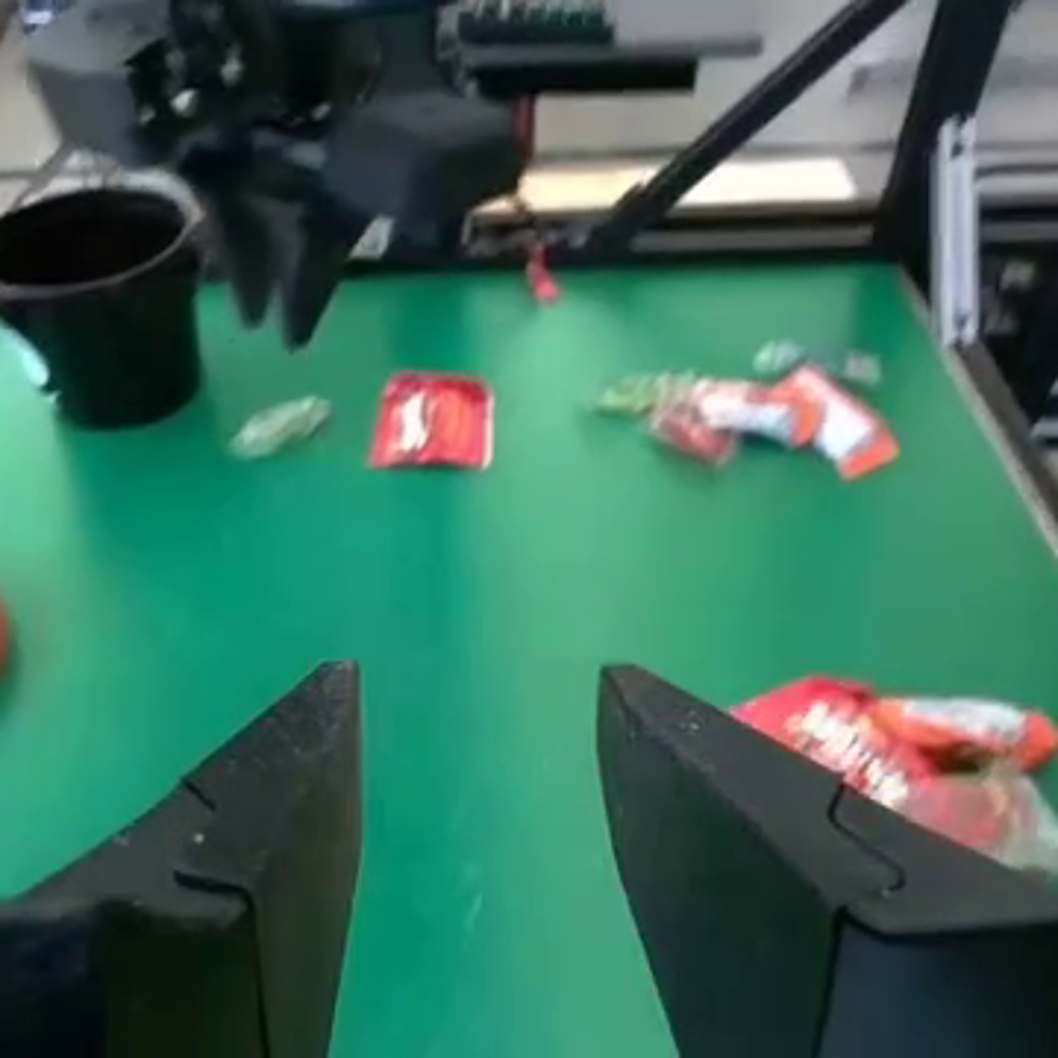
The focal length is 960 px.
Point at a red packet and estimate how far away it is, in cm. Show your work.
Pixel: (436, 407)
Opposite edges: (377, 420), (492, 420)
Size in the image = 492 − 377 = 115 px
Physical size ≈ 7.4 cm
Depth = focal length × physical size / size in the image = 960 × 7.4 / 115 = 61.8 cm
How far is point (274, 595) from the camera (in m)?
0.523
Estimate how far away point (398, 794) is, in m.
0.429
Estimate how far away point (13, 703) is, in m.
0.485
